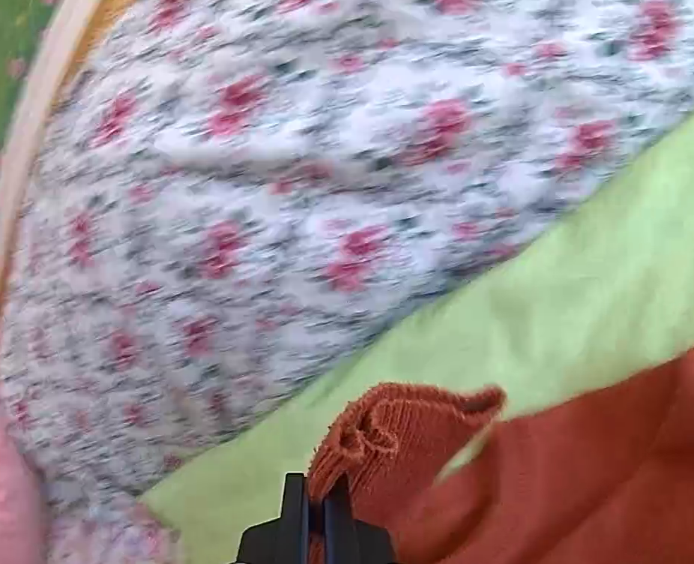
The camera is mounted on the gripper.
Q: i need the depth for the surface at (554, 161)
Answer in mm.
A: 273 mm
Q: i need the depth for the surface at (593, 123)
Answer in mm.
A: 257 mm
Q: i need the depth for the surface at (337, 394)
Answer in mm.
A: 404 mm
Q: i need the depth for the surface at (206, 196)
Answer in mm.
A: 309 mm
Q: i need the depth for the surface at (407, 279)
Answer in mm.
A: 326 mm
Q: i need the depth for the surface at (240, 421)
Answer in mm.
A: 471 mm
